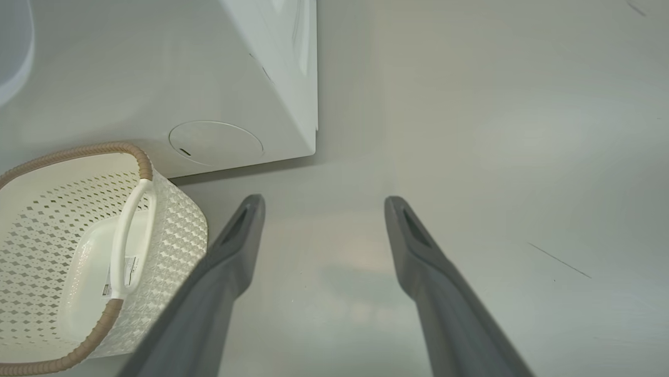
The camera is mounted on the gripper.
Operator: What's the length of the vector from the washing machine at pixel 237,45 to point 69,262? I need it in cm. A rough figure will do.
Robot: 47
Operator: Which one is less deep in the scene, the washing machine at pixel 237,45 or point 69,262?
Robot: washing machine at pixel 237,45
Operator: Not the pixel distance, the real one: how far is point 153,260 from point 134,168? I need it in cm. A rough figure will do.
Robot: 14
